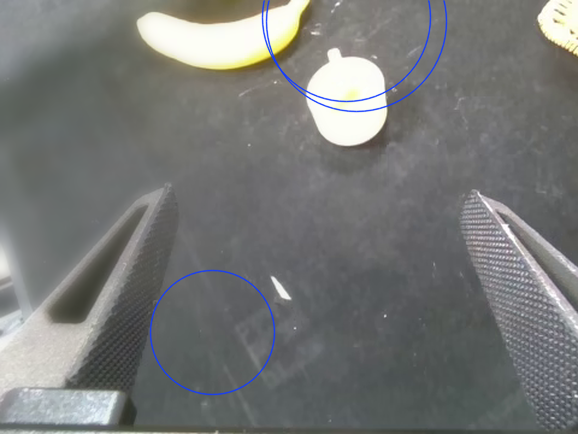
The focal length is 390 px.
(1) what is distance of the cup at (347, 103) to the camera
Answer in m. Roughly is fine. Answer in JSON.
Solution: {"result_m": 0.28}
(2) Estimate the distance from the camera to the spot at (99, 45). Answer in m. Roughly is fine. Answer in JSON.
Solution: {"result_m": 0.45}
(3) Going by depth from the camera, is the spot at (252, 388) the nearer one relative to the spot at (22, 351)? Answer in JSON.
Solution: {"result": false}
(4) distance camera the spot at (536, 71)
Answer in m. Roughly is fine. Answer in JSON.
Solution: {"result_m": 0.28}
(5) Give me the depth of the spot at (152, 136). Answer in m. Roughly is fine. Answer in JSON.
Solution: {"result_m": 0.37}
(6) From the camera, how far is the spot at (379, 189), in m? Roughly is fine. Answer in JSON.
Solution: {"result_m": 0.28}
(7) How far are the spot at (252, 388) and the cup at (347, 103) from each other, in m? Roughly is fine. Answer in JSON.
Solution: {"result_m": 0.21}
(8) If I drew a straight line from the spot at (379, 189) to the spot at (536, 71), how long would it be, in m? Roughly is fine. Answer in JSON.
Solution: {"result_m": 0.14}
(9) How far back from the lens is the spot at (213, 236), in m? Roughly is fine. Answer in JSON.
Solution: {"result_m": 0.31}
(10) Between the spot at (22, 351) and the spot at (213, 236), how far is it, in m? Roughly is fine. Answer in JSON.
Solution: {"result_m": 0.24}
